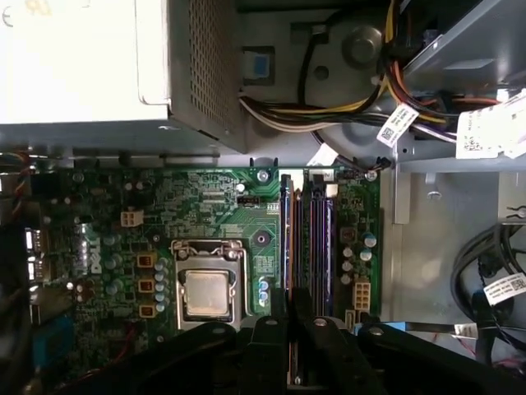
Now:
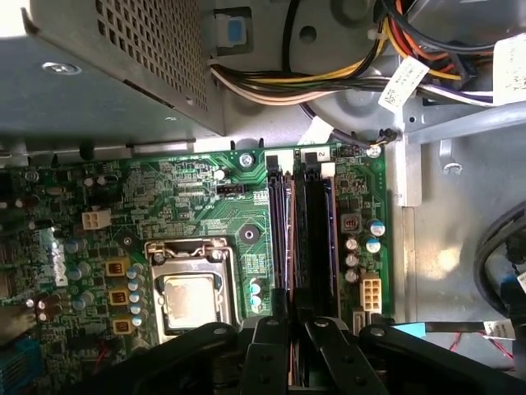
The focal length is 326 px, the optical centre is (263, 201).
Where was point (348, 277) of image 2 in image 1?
[343, 280]
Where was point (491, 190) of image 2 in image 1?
[468, 214]
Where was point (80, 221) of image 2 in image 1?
[119, 219]
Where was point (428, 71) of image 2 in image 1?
[418, 115]
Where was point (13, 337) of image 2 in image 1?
[52, 315]
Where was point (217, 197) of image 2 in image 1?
[236, 205]
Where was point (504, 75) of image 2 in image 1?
[463, 138]
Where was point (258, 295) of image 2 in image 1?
[266, 290]
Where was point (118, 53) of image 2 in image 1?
[198, 113]
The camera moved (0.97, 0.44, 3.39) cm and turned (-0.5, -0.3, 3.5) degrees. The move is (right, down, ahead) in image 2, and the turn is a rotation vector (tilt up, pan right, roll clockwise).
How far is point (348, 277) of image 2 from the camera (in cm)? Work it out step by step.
In image 1: (343, 280)
Lens distortion: small
Without the rotation = (343, 280) rotated by (0.5, 0.3, -3.5) degrees = (349, 272)
Disparity in y = 272 - 277 = -5 px, too small to triangulate
Depth ≈ 17.9 cm
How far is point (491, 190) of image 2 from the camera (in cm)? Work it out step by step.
In image 1: (468, 214)
Lens distortion: small
Without the rotation = (468, 214) rotated by (0.5, 0.3, -3.5) degrees = (471, 199)
Disparity in x = 471 - 491 = -20 px
Pixels from centre = 471 - 263 = 208 px
Depth = (focal length · move right - pixels from centre · move ahead) / disparity = (326 · 0.97 - 208 · 3.39) / (-20) = (316.22 - 705.12) / (-20) = -388.9 / (-20) = 19.4 cm
